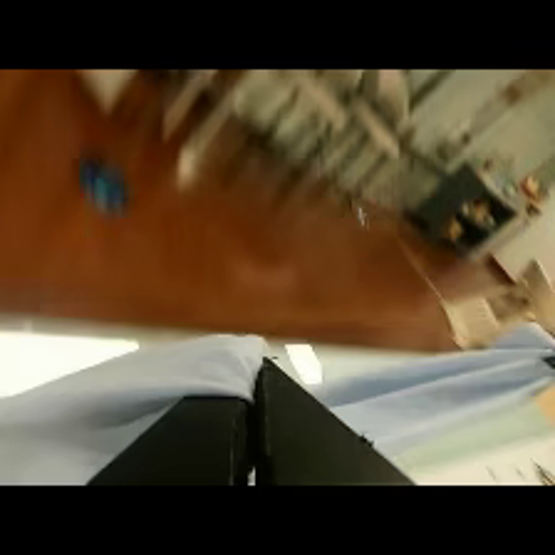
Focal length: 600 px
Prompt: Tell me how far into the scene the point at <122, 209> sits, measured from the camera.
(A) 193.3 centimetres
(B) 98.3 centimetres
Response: (B)

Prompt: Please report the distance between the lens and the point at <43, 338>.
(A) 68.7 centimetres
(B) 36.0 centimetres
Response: (A)

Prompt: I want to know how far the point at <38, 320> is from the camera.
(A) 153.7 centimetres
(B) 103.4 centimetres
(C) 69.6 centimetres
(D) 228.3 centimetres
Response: (C)

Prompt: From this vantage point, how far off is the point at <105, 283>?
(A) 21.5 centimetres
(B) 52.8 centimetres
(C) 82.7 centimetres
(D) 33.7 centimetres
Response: (C)

